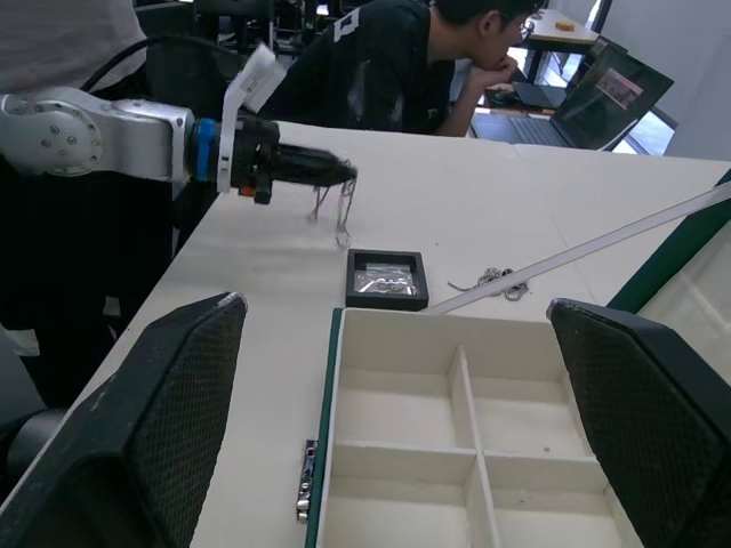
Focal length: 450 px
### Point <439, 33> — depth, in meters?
0.944 m

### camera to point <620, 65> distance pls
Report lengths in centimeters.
100.1 cm

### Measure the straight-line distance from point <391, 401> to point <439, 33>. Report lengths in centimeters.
89.4 cm

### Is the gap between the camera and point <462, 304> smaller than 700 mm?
Yes

